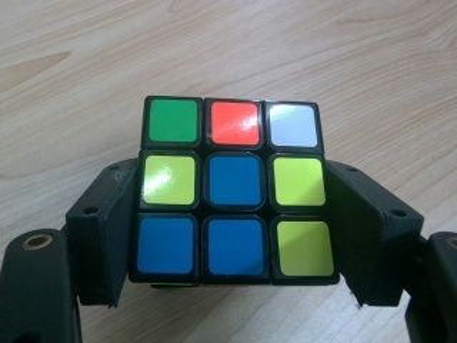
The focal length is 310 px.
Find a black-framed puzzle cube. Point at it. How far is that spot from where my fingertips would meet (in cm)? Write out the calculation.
Where the fingertips would meet: pixel (226, 192), depth ~ 11.4 cm
Black-framed puzzle cube: pixel (233, 192), depth ~ 8.7 cm
Ahead = object depth - fingertip depth = 8.7 - 11.4 = -2.7 cm
Right of the fingertips ~ 0.0 cm
Down from the fingertips ~ -0.2 cm
Total distance = sqrt(ahead**2 + right**2 + down**2) = sqrt((-2.7)**2 + 0.0**2 + (-0.2)**2) = 2.7 cm
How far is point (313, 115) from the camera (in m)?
0.097
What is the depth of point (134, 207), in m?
0.085
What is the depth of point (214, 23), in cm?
18.3
